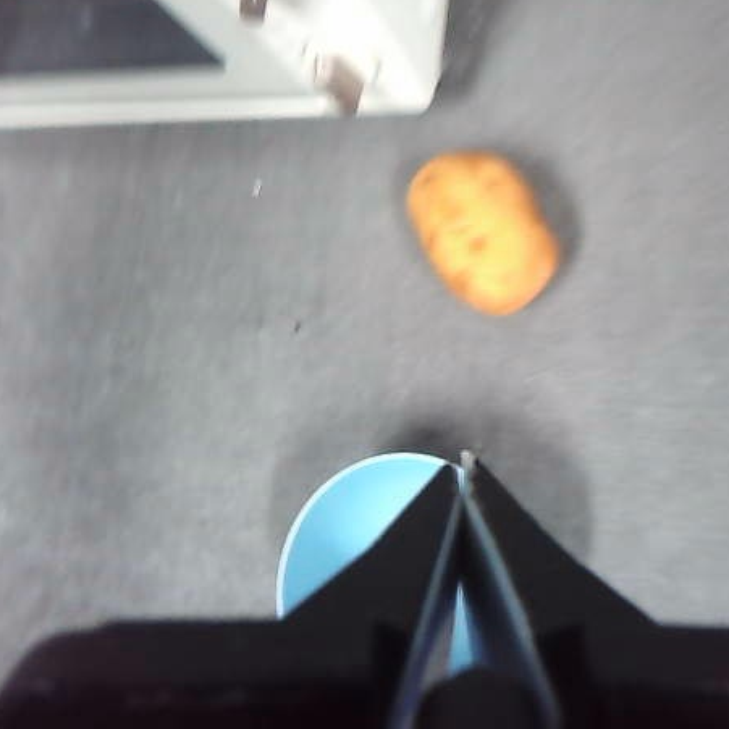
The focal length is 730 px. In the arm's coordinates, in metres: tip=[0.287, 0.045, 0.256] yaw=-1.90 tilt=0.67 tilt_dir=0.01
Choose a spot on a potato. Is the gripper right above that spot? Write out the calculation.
Potato: at (485, 230)
Going straight down, the gripper lands at: (588, 512)
Offset right in the picture ≈ -0.039 m
Offset up in the picture ≈ 0.128 m
Picture right, in the arm's axes = (cos(yaw), sin(yaw)) = (cos(-1.90), sin(-1.90)) = (-0.323, -0.946)
Picture up, in the arm's axes = (-sin(yaw), cos(yaw)) = (0.946, -0.323)
Move = offset right · picture right + offset up · picture up = -0.039 · (-0.323, -0.946) + 0.128 · (0.946, -0.323) = (0.134, -0.004) m
New position = tip + move = (0.287, 0.045) + (0.134, -0.004) = (0.421, 0.041) m
Distance to move = √(0.134² + (-0.004)²) = 0.134 m
Lined up (within 0.02 m)? 0.134 ≥ 0.02, so no
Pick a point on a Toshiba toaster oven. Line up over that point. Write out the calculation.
Toshiba toaster oven: at (261, 52)
Going straight down, the gripper lands at: (588, 512)
Offset right in the picture ≈ -0.145 m
Offset up in the picture ≈ 0.219 m
Picture right, in the arm's axes = (cos(yaw), sin(yaw)) = (cos(-1.90), sin(-1.90)) = (-0.323, -0.946)
Picture up, in the arm's axes = (-sin(yaw), cos(yaw)) = (0.946, -0.323)
Move = offset right · picture right + offset up · picture up = -0.145 · (-0.323, -0.946) + 0.219 · (0.946, -0.323) = (0.254, 0.066) m
New position = tip + move = (0.287, 0.045) + (0.254, 0.066) = (0.541, 0.111) m
Distance to move = √(0.254² + 0.066²) = 0.262 m
Already lined up (within 0.02 m)? 0.262 ≥ 0.02, so no
